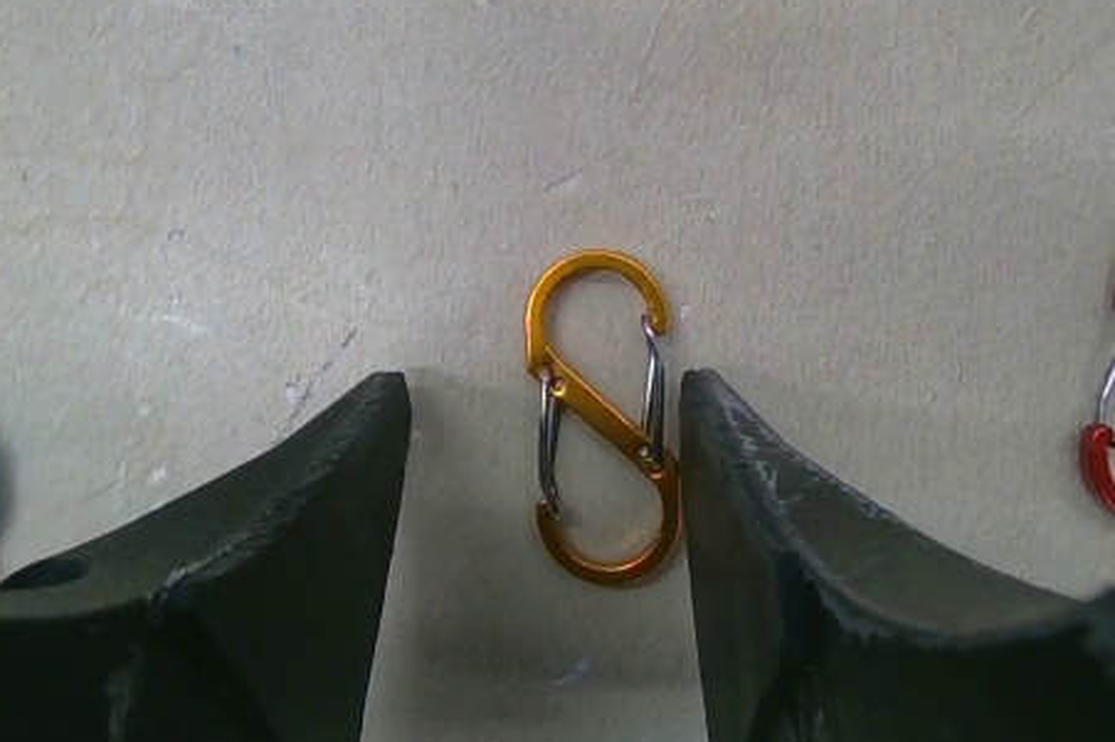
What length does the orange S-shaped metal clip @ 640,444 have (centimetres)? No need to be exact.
From one end to the other, the orange S-shaped metal clip @ 640,444 is roughly 5 centimeters.

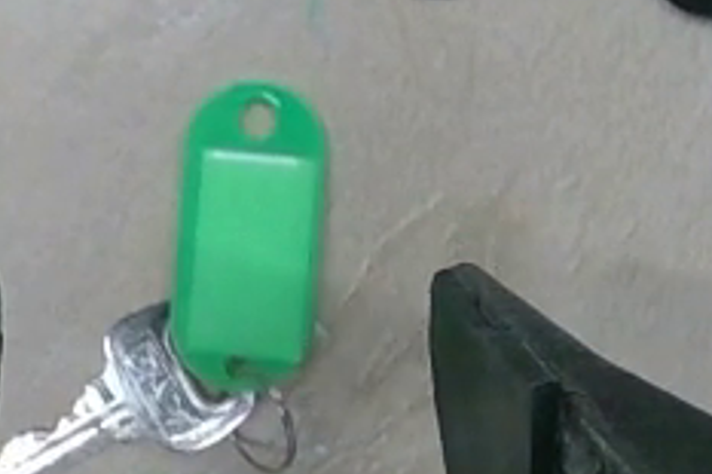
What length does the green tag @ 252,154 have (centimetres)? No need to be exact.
From one end to the other, the green tag @ 252,154 is roughly 5 centimeters.

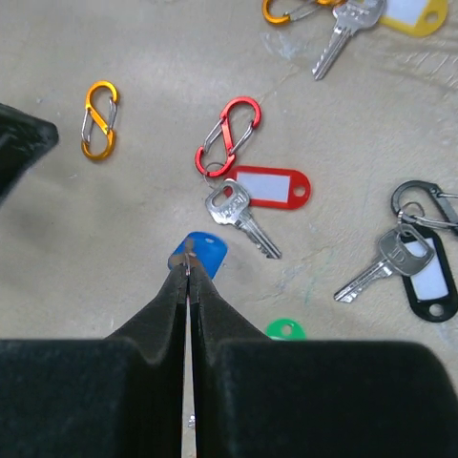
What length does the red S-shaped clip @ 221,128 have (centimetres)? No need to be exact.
From one end to the other, the red S-shaped clip @ 221,128 is roughly 5 centimeters.

